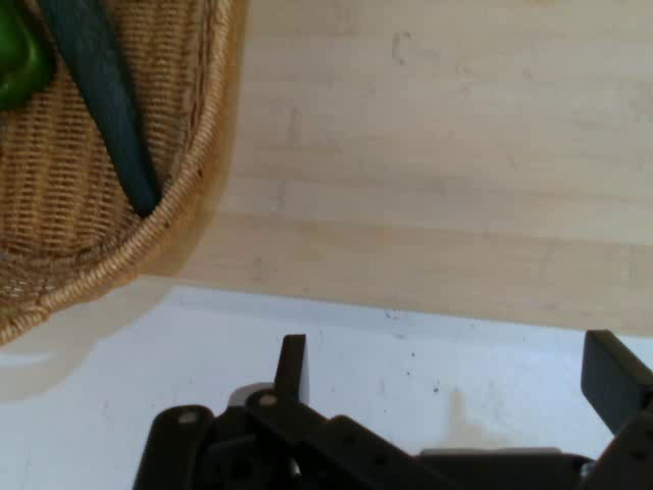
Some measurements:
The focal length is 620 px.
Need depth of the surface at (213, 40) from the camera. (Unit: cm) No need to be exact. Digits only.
33
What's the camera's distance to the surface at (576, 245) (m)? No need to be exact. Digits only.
0.36
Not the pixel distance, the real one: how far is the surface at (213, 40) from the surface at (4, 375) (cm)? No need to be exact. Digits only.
26
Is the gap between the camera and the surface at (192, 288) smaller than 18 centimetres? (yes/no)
No
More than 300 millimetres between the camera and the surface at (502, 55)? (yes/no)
Yes
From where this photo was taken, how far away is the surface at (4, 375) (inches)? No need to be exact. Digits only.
16
